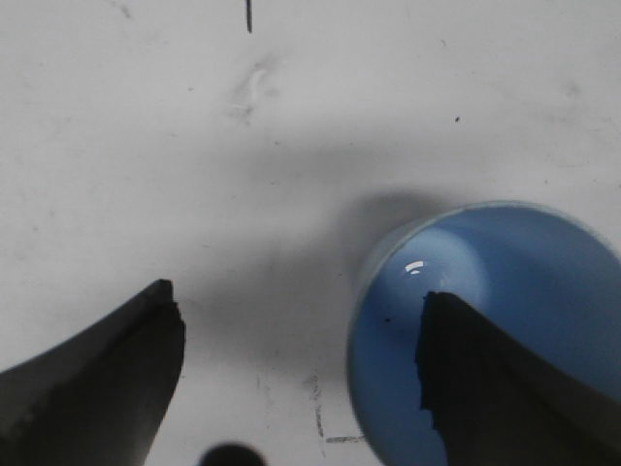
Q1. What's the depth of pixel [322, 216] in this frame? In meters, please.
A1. 0.197 m.

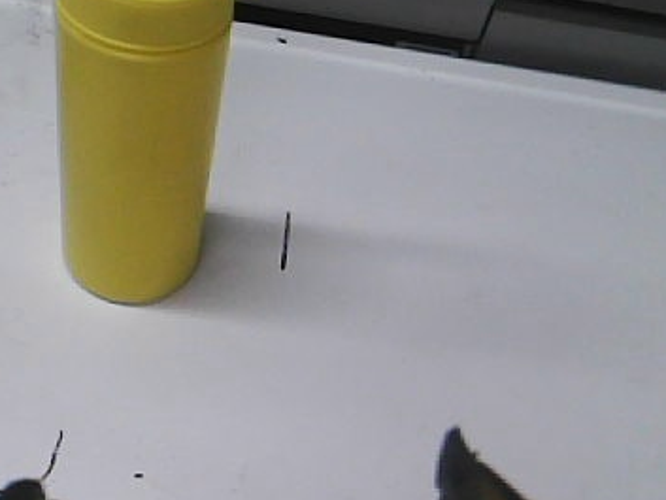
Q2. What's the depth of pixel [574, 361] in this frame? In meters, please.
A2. 0.446 m.

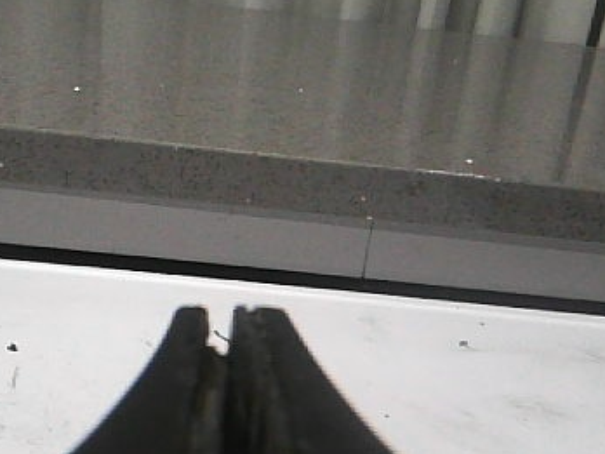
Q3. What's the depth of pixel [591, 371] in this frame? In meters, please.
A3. 0.556 m.

